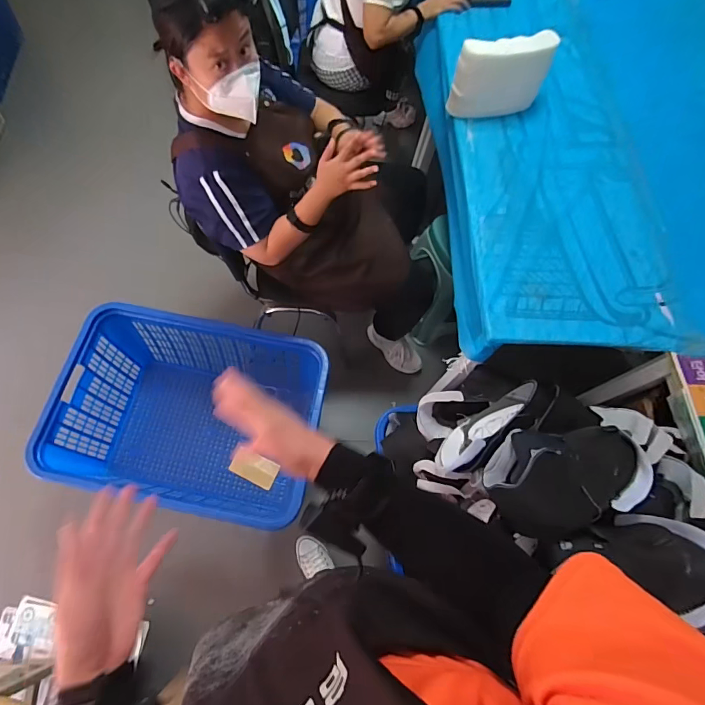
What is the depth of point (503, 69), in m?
1.096
